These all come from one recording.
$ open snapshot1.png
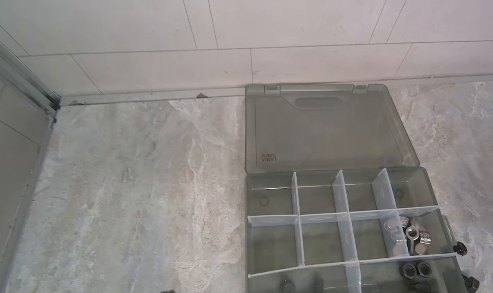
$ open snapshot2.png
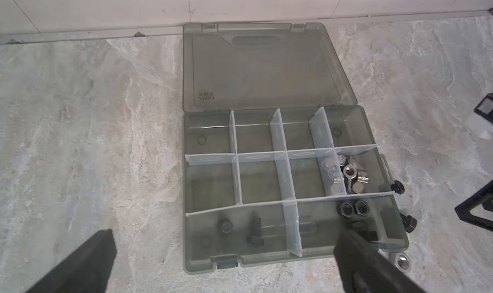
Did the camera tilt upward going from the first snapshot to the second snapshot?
No.
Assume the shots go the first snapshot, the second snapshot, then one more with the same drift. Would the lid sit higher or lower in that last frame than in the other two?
Higher.
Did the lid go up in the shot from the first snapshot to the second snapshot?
Yes.
